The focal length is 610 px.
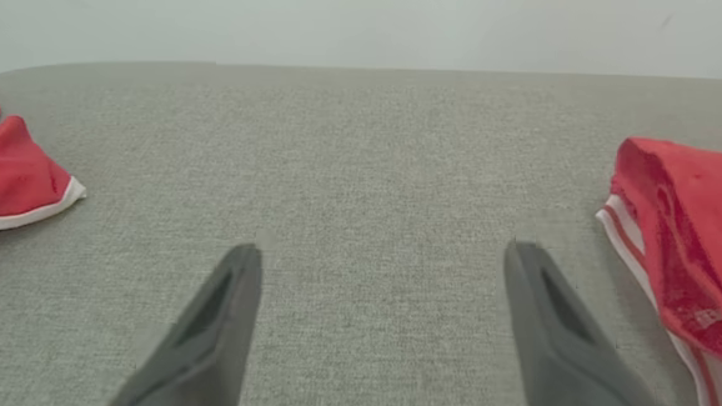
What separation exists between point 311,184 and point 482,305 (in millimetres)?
110

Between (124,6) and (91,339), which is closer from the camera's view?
(91,339)

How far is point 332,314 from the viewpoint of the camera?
22.4 cm

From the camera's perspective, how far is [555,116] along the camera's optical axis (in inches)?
14.35

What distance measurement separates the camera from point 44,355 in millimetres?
214

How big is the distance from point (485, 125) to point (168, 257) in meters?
0.193

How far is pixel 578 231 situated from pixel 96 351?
0.201 m

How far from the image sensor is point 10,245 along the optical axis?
264mm

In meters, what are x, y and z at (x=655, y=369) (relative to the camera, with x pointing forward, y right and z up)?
(0.201, 0.102, -0.057)

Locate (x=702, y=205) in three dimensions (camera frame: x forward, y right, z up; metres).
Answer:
(0.207, 0.119, -0.001)

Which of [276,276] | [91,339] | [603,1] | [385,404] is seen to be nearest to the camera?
[385,404]

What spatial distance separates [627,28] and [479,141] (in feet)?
1.153

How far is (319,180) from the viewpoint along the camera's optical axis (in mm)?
300

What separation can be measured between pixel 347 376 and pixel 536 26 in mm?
488

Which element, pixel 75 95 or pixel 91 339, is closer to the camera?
pixel 91 339

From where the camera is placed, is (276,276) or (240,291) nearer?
(240,291)

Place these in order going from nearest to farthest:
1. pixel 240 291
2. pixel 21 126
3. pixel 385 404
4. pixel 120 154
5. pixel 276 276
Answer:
pixel 240 291, pixel 385 404, pixel 276 276, pixel 21 126, pixel 120 154

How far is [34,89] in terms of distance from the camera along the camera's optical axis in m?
0.436

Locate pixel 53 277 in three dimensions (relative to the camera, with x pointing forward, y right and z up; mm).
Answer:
(246, -127, -31)

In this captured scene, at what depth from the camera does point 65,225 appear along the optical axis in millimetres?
276

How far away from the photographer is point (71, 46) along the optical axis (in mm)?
626

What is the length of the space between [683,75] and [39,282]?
607 mm

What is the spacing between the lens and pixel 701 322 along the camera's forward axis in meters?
0.187
